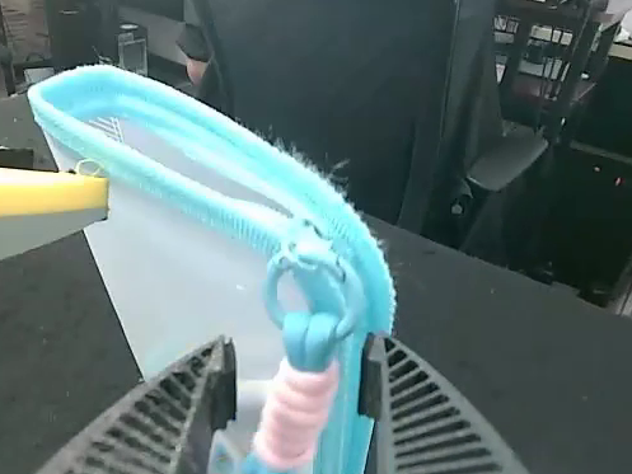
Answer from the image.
> Quick one: the zip slider at x=312, y=263 nearer the lens than the surface at x=148, y=465? Write 1 for yes and 0 for no.
0
> What's the depth to the surface at x=15, y=309?
Approximately 370 millimeters.
> Would you say the surface at x=440, y=74 is behind the surface at x=463, y=352, depth-wise, from the camera's view? Write 1 for yes and 0 for no.
1
> What margin of depth does the surface at x=280, y=120 have over the surface at x=435, y=244?
313 millimeters.
> Kindly provide the distance between the zip slider at x=312, y=263 and the surface at x=401, y=1.
Roughly 588 millimeters in a straight line.
> For this image, determine the depth of the surface at x=401, y=1.
It's about 653 millimeters away.
> Based on this photo, what's the distance between the surface at x=15, y=309 and the surface at x=148, y=465?
Roughly 330 millimeters in a straight line.
